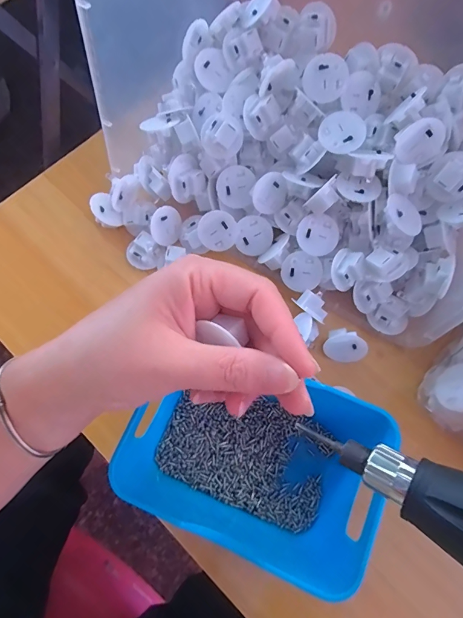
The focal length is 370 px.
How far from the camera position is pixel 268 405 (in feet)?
0.93

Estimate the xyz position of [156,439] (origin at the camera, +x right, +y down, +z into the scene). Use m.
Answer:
(-0.054, 0.094, 0.269)

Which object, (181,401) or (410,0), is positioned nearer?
(181,401)

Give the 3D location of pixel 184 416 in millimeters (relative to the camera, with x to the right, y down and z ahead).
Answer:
(-35, 79, 271)

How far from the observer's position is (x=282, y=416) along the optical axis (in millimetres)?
282

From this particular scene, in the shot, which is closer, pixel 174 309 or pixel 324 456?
pixel 174 309

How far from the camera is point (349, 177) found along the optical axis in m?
0.29

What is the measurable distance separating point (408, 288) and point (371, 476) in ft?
0.71

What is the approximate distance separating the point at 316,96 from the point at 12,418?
0.978 feet

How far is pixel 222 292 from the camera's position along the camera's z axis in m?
0.17

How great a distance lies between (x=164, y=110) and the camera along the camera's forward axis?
30.9 centimetres

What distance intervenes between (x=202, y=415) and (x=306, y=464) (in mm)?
85

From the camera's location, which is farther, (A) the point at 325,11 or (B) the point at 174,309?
(A) the point at 325,11

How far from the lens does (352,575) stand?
0.659ft

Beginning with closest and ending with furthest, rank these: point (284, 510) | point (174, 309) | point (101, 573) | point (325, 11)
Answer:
1. point (174, 309)
2. point (284, 510)
3. point (325, 11)
4. point (101, 573)

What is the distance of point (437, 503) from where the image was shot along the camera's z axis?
0.357ft

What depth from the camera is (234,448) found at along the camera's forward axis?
0.27m

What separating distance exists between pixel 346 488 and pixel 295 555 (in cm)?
5.2

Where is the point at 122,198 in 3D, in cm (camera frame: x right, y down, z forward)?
(-9.3, -9.4, 31.6)

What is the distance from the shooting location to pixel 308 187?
286mm

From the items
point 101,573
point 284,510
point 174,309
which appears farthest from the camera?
point 101,573

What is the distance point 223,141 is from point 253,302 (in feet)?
0.58

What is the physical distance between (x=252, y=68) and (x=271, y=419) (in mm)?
279
